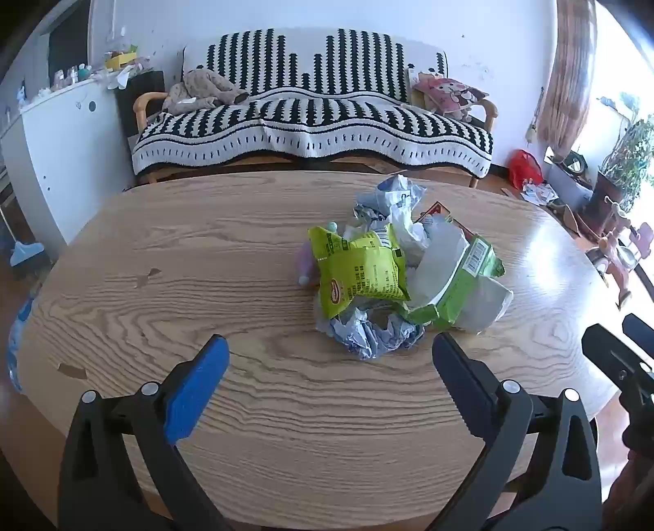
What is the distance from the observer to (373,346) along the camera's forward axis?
0.20 m

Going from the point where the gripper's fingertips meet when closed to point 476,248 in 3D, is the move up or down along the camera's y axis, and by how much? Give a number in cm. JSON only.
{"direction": "up", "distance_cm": 5.2}

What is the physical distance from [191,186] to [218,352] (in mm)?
451

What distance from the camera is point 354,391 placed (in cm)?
19.6

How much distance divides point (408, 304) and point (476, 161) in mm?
1071

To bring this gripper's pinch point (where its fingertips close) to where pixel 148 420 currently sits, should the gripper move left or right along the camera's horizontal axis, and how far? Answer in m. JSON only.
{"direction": "left", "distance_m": 0.051}

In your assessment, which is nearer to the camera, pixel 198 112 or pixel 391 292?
pixel 391 292

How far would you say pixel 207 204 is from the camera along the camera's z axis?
0.39 meters

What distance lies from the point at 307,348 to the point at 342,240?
0.343 ft

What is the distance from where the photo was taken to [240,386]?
192 mm

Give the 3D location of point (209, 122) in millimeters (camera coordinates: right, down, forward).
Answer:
(-462, -554, 779)

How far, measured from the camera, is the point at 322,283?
209mm

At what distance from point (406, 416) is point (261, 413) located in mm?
123

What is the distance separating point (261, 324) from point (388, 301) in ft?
0.41

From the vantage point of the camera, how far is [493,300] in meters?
0.20

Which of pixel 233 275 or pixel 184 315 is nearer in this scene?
pixel 184 315

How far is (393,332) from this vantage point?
20.8cm

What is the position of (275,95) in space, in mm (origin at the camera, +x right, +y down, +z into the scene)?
(-277, -897, 1084)

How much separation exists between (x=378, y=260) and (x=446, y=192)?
369 millimetres

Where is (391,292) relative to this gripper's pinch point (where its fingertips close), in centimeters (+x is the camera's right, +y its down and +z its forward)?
(5.3, -1.2, 7.3)

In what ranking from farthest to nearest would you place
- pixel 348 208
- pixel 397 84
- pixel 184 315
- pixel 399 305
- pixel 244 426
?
pixel 397 84 → pixel 348 208 → pixel 184 315 → pixel 399 305 → pixel 244 426

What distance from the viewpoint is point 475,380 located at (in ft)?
0.23

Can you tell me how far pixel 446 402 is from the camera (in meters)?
0.19

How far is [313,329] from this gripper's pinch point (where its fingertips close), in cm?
11.2

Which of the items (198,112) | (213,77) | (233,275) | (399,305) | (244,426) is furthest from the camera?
(213,77)

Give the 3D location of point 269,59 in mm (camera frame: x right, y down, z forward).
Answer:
(-322, -1127, 994)
